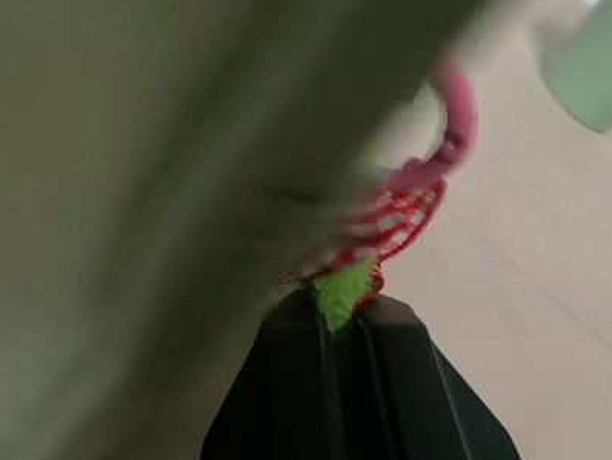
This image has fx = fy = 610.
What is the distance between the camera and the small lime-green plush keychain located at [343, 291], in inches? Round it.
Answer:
around 3 inches
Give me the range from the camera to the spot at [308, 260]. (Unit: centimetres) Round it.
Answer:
around 8 centimetres
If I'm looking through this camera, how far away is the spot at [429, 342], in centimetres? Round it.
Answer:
around 8 centimetres
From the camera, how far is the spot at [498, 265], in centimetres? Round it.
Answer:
around 21 centimetres
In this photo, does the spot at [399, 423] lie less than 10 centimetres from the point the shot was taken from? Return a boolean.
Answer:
true
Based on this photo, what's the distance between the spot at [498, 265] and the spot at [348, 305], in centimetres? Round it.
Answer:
around 14 centimetres
